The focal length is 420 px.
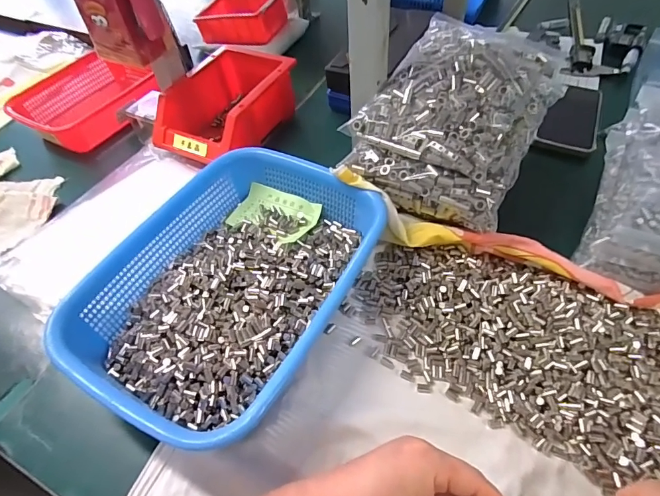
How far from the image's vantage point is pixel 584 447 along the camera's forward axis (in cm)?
33.0

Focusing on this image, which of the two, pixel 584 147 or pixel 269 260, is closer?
pixel 269 260

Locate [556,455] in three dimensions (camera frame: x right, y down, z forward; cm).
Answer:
(17.7, 16.3, 33.2)

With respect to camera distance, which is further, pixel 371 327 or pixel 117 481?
pixel 371 327

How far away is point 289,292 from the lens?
0.397m

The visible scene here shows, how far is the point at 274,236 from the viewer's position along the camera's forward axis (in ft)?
1.494

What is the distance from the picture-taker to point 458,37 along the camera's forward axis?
461 mm

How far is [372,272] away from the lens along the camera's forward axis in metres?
0.446

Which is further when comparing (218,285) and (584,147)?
(584,147)

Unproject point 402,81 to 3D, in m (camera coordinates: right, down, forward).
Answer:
(0.075, -0.173, 0.440)

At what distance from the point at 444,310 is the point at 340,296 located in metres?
0.109

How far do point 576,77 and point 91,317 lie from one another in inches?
28.80

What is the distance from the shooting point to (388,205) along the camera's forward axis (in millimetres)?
423

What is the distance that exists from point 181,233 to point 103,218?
0.118 metres

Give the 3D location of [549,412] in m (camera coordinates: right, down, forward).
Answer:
(0.179, 0.134, 0.345)

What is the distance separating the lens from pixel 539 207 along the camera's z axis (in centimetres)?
58.0

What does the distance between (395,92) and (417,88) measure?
0.070ft

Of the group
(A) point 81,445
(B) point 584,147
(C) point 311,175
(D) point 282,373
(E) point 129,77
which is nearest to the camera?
(D) point 282,373

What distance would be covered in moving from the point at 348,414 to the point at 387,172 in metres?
0.226

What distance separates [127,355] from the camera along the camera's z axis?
1.234 ft

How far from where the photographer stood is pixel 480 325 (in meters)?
0.391

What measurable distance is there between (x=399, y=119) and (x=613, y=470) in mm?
335

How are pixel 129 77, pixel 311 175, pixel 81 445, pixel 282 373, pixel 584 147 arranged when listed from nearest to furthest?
1. pixel 282 373
2. pixel 81 445
3. pixel 311 175
4. pixel 584 147
5. pixel 129 77
